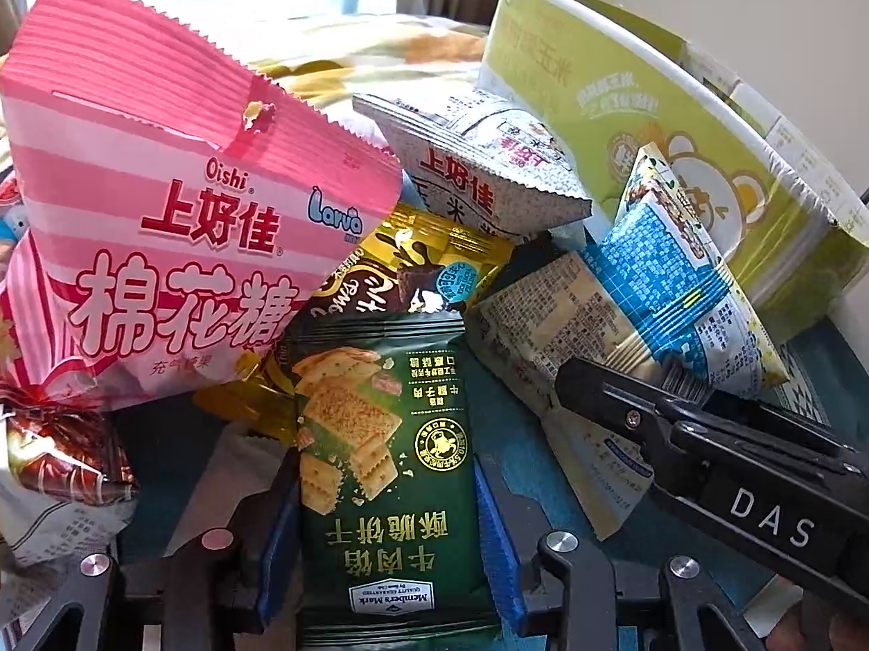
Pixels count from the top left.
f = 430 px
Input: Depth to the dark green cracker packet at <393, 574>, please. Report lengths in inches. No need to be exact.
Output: 4 in
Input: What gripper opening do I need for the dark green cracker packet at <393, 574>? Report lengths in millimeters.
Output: 43 mm
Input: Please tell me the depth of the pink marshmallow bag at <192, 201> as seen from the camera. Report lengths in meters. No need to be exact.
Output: 0.07 m
